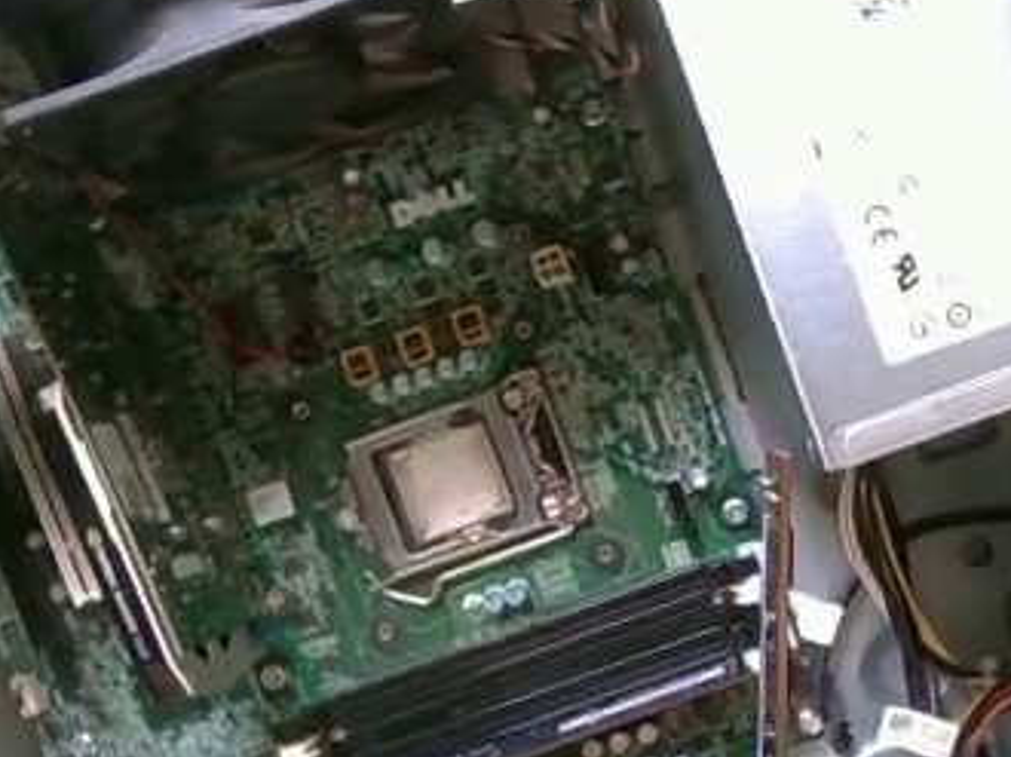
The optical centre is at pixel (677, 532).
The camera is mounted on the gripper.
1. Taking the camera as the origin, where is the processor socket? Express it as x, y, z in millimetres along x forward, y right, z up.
(380, -65, 14)
